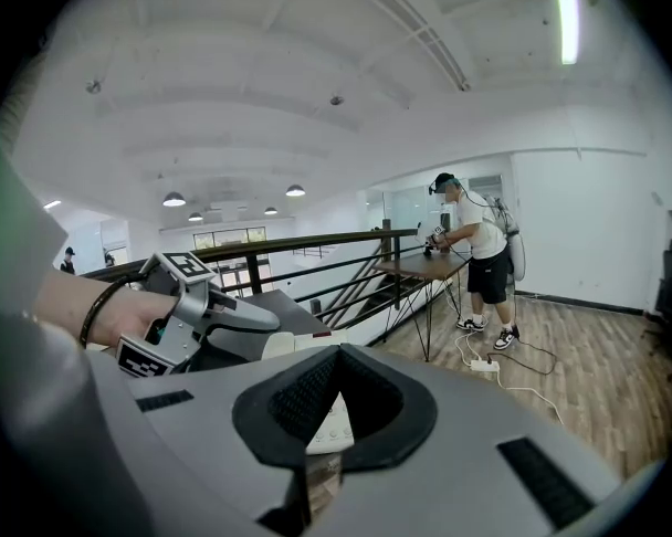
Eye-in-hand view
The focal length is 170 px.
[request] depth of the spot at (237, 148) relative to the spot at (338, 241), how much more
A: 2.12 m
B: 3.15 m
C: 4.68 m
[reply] A: 2.12 m
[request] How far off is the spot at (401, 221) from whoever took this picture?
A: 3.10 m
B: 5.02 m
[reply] B: 5.02 m
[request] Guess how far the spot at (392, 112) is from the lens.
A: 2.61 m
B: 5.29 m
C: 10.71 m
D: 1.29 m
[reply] A: 2.61 m
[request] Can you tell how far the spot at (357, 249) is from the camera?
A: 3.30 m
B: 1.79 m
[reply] A: 3.30 m
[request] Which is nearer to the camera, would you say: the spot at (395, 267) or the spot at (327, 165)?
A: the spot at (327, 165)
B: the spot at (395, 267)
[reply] B: the spot at (395, 267)
